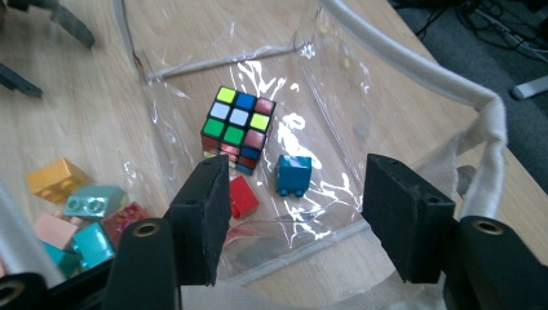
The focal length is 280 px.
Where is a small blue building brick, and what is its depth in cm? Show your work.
Position in the image: (294, 175)
Endpoints: (276, 175), (310, 177)
Size in pixels = sqrt((310 - 276)**2 + (177 - 175)**2) = 34 px
Real size ~ 3.3 cm
Distance = focal length * real size / size in pixels = 280 * 3.3 / 34 = 27.2 cm
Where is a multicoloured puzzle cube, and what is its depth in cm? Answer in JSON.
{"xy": [238, 127], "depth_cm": 25.0}
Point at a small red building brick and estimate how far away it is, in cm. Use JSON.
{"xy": [243, 194], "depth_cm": 25.5}
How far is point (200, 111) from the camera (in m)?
0.314
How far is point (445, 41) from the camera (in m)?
1.435
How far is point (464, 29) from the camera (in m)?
1.496
